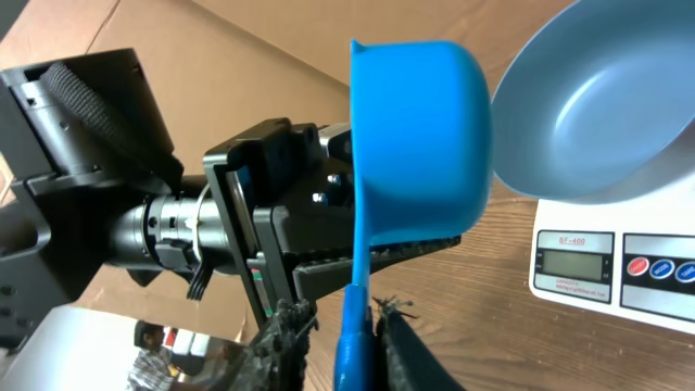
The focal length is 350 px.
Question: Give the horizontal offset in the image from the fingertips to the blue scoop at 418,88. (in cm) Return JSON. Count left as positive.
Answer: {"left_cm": -2.3}

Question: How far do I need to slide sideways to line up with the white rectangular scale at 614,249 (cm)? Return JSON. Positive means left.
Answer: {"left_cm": -21.0}

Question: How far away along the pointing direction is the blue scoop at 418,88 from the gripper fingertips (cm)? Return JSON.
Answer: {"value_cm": 4.0}

